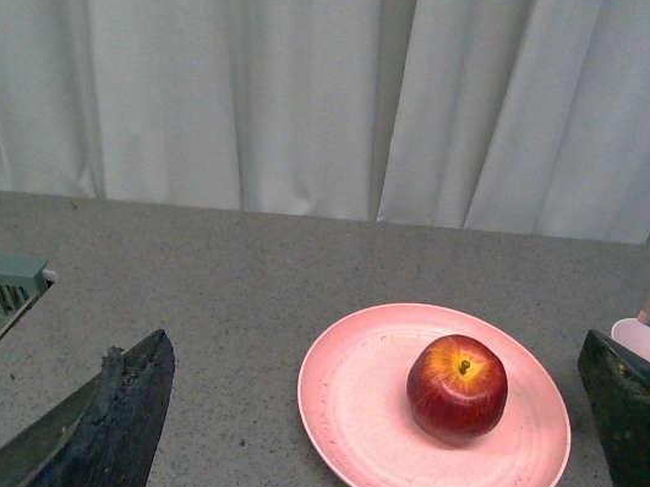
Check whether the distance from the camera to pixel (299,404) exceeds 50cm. No.
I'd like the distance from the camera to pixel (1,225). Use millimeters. It's 677mm away.
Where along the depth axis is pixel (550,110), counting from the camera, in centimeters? It's roughly 60.4cm from the lens.
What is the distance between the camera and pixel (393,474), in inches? Depth: 14.7in.
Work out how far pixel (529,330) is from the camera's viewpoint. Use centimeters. Roughly 53.3cm.
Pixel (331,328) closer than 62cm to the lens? Yes.
